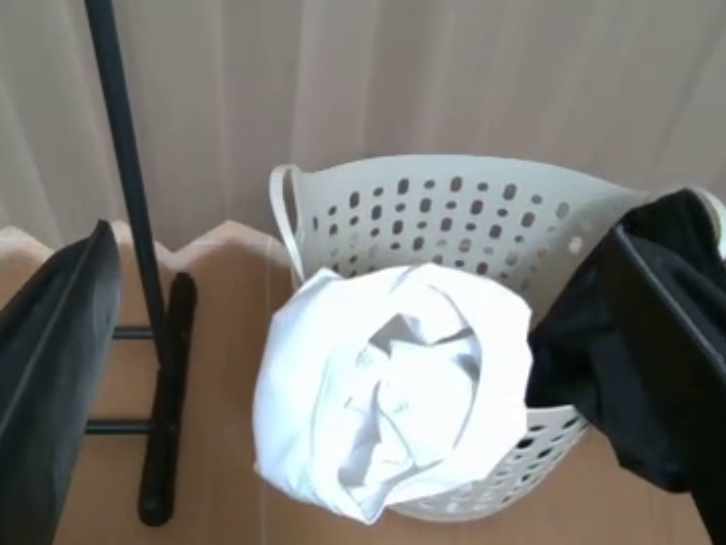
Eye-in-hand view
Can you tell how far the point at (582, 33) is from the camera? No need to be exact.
~902 mm
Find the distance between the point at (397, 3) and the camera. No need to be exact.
~858 mm
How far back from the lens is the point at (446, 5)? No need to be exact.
~852 mm
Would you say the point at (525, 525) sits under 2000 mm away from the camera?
yep
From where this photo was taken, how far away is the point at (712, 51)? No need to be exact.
~937 mm
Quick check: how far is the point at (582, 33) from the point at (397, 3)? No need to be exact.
~251 mm
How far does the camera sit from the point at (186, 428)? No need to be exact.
~912 mm
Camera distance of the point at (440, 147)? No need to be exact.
~1025 mm
